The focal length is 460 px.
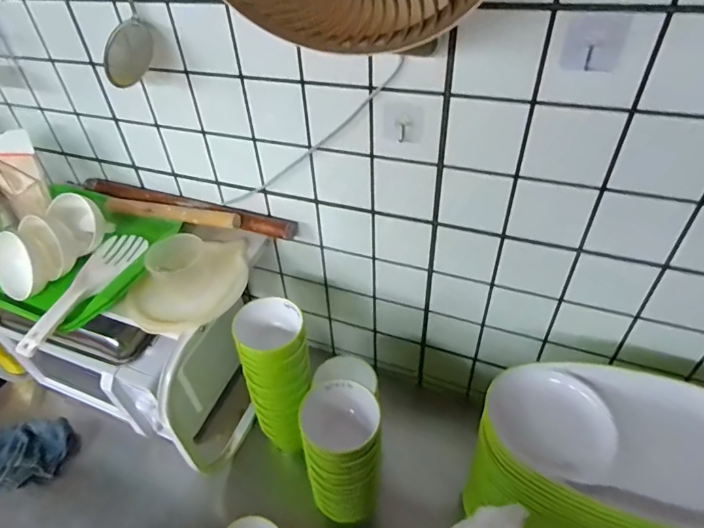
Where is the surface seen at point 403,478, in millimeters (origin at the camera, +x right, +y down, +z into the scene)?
(114, 486, 1058)

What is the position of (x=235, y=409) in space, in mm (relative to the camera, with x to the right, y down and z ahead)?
(-260, 322, 1010)

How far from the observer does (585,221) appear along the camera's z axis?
0.638m

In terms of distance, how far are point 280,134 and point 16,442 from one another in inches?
33.83

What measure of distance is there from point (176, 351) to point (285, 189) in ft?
1.049

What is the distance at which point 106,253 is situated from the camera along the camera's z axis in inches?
31.81

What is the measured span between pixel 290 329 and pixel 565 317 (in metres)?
0.442

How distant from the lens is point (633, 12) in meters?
0.476

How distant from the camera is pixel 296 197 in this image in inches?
31.26

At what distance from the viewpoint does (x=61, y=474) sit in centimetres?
89.9

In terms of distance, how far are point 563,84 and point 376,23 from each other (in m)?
0.267

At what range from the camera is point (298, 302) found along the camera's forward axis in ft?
3.816

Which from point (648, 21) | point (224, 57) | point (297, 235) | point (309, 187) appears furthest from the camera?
point (297, 235)

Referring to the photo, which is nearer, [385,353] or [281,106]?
[281,106]

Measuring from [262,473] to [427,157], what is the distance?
69.1 centimetres

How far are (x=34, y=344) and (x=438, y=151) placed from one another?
0.650m

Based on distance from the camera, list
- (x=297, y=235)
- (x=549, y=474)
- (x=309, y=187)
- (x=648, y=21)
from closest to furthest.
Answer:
(x=648, y=21) < (x=549, y=474) < (x=309, y=187) < (x=297, y=235)

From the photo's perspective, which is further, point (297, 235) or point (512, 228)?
point (297, 235)

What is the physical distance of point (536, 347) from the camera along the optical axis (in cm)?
82.5

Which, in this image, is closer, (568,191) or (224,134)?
(568,191)

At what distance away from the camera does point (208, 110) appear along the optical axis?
754 mm

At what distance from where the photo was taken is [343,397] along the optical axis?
66.5 centimetres

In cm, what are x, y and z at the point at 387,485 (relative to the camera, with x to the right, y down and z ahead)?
(8.0, 51.0, 107.6)
